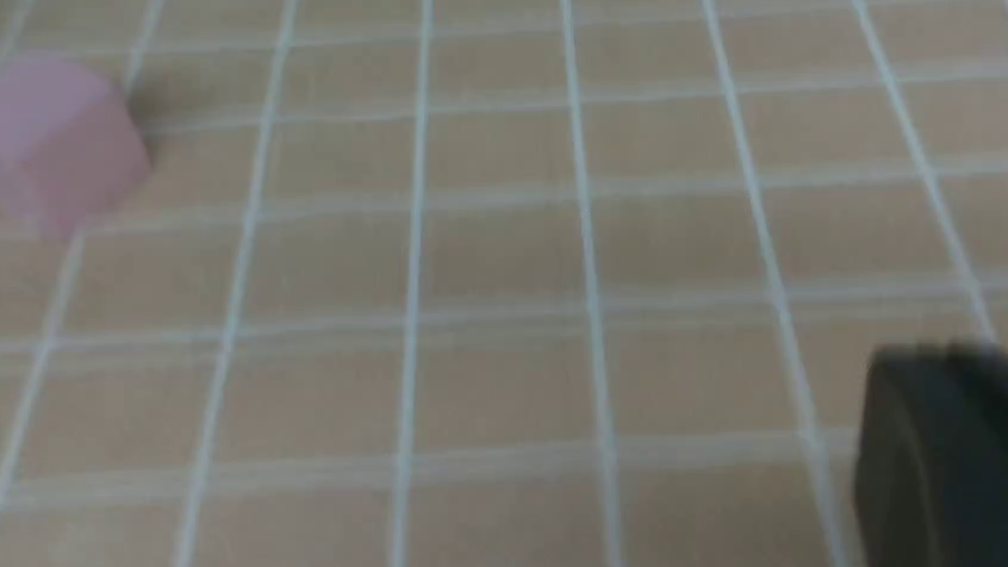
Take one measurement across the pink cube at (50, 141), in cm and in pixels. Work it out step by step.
Real size ≈ 4.8 cm
Edges: (2, 70), (99, 212)
Size in pixels = √((99 − 2)² + (212 − 70)²) = 172 px
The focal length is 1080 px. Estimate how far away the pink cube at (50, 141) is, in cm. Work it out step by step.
Distance from the camera = focal length × real size ÷ size in pixels = 1080 × 4.8 ÷ 172 = 30.1 cm
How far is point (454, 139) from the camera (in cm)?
32.3
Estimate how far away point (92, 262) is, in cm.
29.9
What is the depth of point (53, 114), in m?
0.29
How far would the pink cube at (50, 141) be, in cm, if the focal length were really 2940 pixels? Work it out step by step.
Distance from the camera = focal length × real size ÷ size in pixels = 2940 × 4.8 ÷ 172 = 82.0 cm
